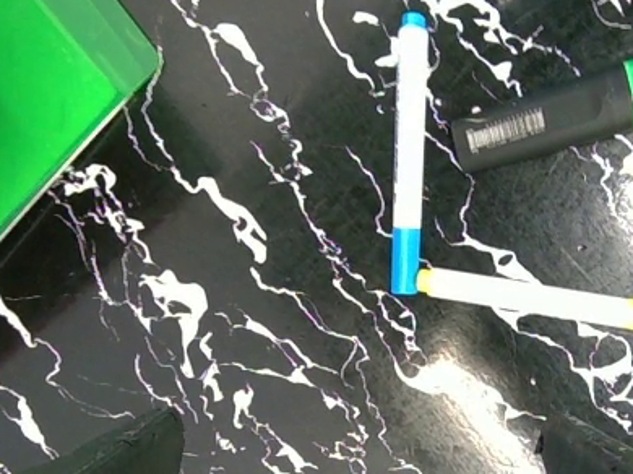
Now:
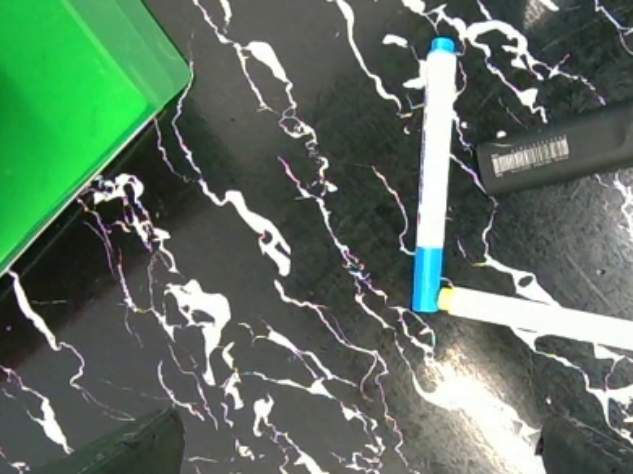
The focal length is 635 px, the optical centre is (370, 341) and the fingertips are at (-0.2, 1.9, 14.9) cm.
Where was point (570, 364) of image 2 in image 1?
[553, 343]
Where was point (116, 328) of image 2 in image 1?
[91, 323]
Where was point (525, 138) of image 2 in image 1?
[499, 112]
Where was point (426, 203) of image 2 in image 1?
[401, 183]
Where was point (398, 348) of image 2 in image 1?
[378, 332]
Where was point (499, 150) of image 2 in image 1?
[473, 125]
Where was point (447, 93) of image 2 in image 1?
[419, 70]
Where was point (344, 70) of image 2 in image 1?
[315, 50]
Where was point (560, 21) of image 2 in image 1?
out of view
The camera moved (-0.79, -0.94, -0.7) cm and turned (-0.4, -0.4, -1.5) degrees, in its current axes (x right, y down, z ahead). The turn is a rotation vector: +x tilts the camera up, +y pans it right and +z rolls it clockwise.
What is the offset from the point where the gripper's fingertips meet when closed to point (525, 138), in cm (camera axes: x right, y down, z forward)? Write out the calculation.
Match in image 1: (499, 112)
Lens distortion: small
Without the rotation = (499, 112) rotated by (0.4, 0.4, 1.5) degrees = (510, 110)
Disparity in y = 110 - 138 = -28 px
Pixels from centre = 110 - 341 = -231 px
Depth = (focal length * move down - pixels from centre * move ahead) / disparity = (635 * (-0.94) - (-231) * (-0.7)) / (-28) = (-596.9 - 161.7) / (-28) = -758.6 / (-28) = 27.1 cm
Right of the camera = (x - centre x) * depth / focal length = (525 - 370) * 27.1 / 635 = 6.6 cm
Down from the camera = (y - centre y) * depth / focal length = (138 - 341) * 27.1 / 635 = -8.7 cm
Offset = (right, down, depth) - fingertips = (6.6, -8.7, 27.1) - (-0.2, 1.9, 14.9) = (6.8, -10.6, 12.2) cm
If I closed now, would that point be between the fingertips? no
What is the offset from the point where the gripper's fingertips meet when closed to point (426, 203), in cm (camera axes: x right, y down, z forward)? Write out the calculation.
Match in image 1: (401, 183)
Lens distortion: small
Without the rotation = (401, 183) rotated by (0.4, 0.4, 1.5) degrees = (410, 179)
Disparity in y = 179 - 203 = -24 px
Pixels from centre = 179 - 341 = -162 px
Depth = (focal length * move down - pixels from centre * move ahead) / disparity = (635 * (-0.94) - (-162) * (-0.7)) / (-24) = (-596.9 - 113.4) / (-24) = -710.3 / (-24) = 29.6 cm
Right of the camera = (x - centre x) * depth / focal length = (426 - 370) * 29.6 / 635 = 2.6 cm
Down from the camera = (y - centre y) * depth / focal length = (203 - 341) * 29.6 / 635 = -6.4 cm
Offset = (right, down, depth) - fingertips = (2.6, -6.4, 29.6) - (-0.2, 1.9, 14.9) = (2.8, -8.3, 14.7) cm
If I closed now, would that point be between the fingertips? no
